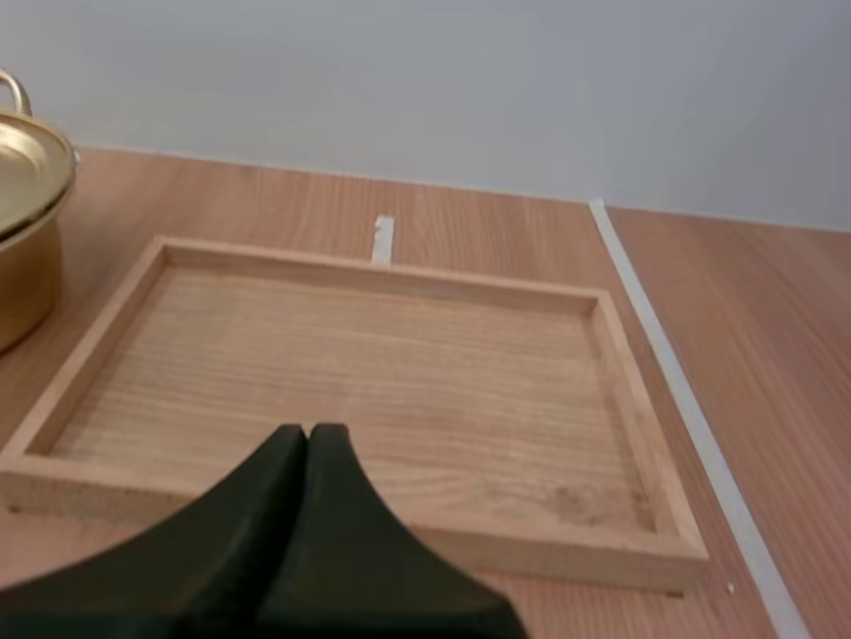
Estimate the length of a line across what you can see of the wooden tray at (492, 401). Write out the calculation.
Physical size ≈ 26.0 cm
Opposite edges: (60, 370), (666, 445)
Apparent size = √((666 − 60)² + (445 − 370)²) = 611 px
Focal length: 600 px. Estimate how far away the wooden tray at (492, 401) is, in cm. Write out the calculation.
Distance = focal length × physical size ÷ apparent size = 600 × 26.0 ÷ 611 = 25.5 cm
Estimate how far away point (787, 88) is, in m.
0.406
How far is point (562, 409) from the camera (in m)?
0.282
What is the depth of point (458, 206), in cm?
44.9
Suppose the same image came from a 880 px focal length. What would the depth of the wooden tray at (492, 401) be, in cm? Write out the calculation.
Distance = focal length × physical size ÷ apparent size = 880 × 26.0 ÷ 611 = 37.4 cm
